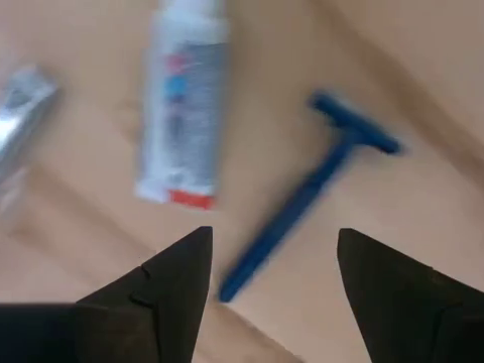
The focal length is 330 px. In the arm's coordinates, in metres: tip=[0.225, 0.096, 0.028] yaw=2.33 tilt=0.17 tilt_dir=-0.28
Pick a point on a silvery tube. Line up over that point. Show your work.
Silvery tube: at (1, 132)
Going straight down, the gripper lands at: (288, 187)
Error right in the picture ≈ -0.124 m
Error up in the picture ≈ 0.023 m
Picture right, in the arm's axes = (cos(yaw), sin(yaw)) = (cos(2.33), sin(2.33)) = (-0.688, 0.725)
Picture up, in the arm's axes = (-sin(yaw), cos(yaw)) = (-0.725, -0.688)
Move = error right × picture right + error up × picture up = -0.124 × (-0.688, 0.725) + 0.023 × (-0.725, -0.688) = (0.069, -0.106) m
Goal = tip + move = (0.225, 0.096) + (0.069, -0.106) = (0.294, -0.010) m
Length of the move = √(0.069² + (-0.106)²) = 0.126 m
Already lined up (within 0.02 m)? 0.126 ≥ 0.02, so no
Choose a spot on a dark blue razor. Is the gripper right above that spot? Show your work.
Dark blue razor: at (309, 192)
Going straight down, the gripper lands at: (288, 187)
Error right in the picture ≈ 0.009 m
Error up in the picture ≈ 0.001 m
Picture right, in the arm's axes = (cos(yaw), sin(yaw)) = (cos(2.33), sin(2.33)) = (-0.688, 0.725)
Picture up, in the arm's axes = (-sin(yaw), cos(yaw)) = (-0.725, -0.688)
Move = error right × picture right + error up × picture up = 0.009 × (-0.688, 0.725) + 0.001 × (-0.725, -0.688) = (-0.007, 0.006) m
Goal = tip + move = (0.225, 0.096) + (-0.007, 0.006) = (0.218, 0.102) m
Length of the move = √((-0.007)² + 0.006²) = 0.009 m
Lined up (within 0.02 m)? 0.009 < 0.02, so yes
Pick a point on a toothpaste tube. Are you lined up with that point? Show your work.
Toothpaste tube: at (184, 101)
Going straight down, the gripper lands at: (288, 187)
Error right in the picture ≈ -0.039 m
Error up in the picture ≈ 0.039 m
Picture right, in the arm's axes = (cos(yaw), sin(yaw)) = (cos(2.33), sin(2.33)) = (-0.688, 0.725)
Picture up, in the arm's axes = (-sin(yaw), cos(yaw)) = (-0.725, -0.688)
Move = error right × picture right + error up × picture up = -0.039 × (-0.688, 0.725) + 0.039 × (-0.725, -0.688) = (-0.001, -0.055) m
Goal = tip + move = (0.225, 0.096) + (-0.001, -0.055) = (0.224, 0.041) m
Length of the move = √((-0.001)² + (-0.055)²) = 0.055 m
Lined up (within 0.02 m)? 0.055 ≥ 0.02, so no
